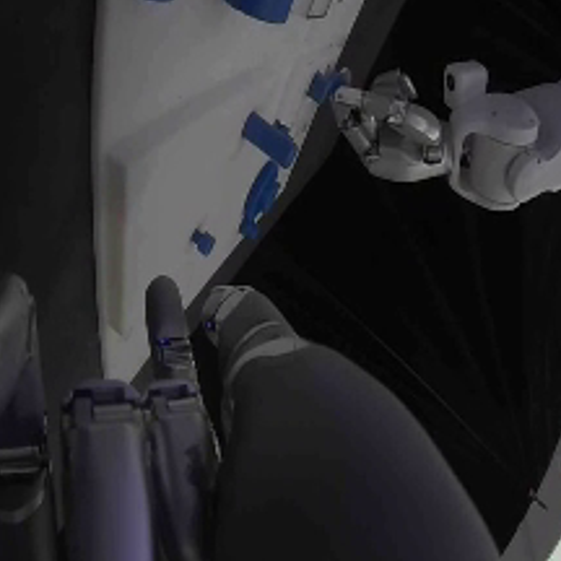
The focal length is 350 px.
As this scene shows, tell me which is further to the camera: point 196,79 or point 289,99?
point 289,99

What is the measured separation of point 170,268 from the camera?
24.6 centimetres

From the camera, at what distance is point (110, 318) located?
0.586 feet

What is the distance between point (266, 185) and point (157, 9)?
0.28 meters

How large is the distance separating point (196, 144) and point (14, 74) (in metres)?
0.12

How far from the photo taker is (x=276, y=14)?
0.418 feet

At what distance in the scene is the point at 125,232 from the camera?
0.15 m

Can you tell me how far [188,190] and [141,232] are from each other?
0.04 m

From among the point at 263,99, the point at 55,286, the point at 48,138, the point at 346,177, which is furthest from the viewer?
the point at 346,177

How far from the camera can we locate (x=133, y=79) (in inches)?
4.28

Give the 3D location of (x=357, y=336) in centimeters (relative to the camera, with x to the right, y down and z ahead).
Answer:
(21.3, 12.0, 96.1)

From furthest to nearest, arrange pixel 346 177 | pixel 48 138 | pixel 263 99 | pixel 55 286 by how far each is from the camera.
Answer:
pixel 346 177, pixel 263 99, pixel 55 286, pixel 48 138

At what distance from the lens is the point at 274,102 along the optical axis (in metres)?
0.28

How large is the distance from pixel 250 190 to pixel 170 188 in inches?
7.97

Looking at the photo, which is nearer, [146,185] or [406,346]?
[146,185]

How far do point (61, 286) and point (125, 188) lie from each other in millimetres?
42

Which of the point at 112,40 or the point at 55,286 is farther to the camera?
the point at 55,286

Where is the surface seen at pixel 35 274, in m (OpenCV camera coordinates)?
(-0.087, -0.005, 0.108)

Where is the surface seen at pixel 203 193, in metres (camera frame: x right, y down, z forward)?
(-0.050, -0.047, 0.231)

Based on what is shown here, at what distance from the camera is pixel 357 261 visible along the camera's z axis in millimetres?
952

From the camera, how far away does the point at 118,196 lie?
13.5 cm

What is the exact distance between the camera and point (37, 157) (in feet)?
0.28

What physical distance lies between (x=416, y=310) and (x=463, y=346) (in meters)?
0.18
